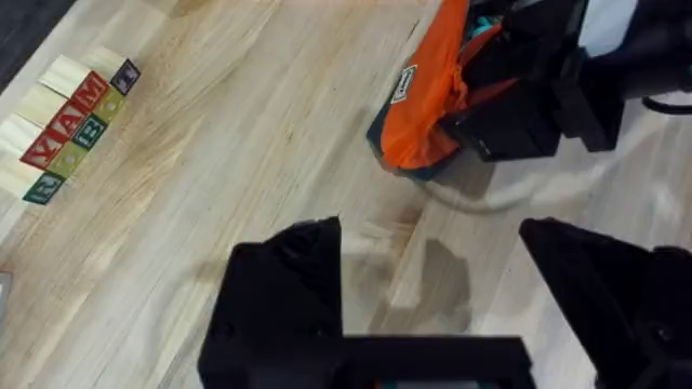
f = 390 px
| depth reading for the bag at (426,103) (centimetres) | 30.8 |
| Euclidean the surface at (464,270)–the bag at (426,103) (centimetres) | 16.0 |
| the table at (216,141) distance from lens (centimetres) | 37.7 |
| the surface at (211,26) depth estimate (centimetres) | 40.3 |
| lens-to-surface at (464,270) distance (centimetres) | 36.5 |
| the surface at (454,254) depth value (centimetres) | 36.8 |
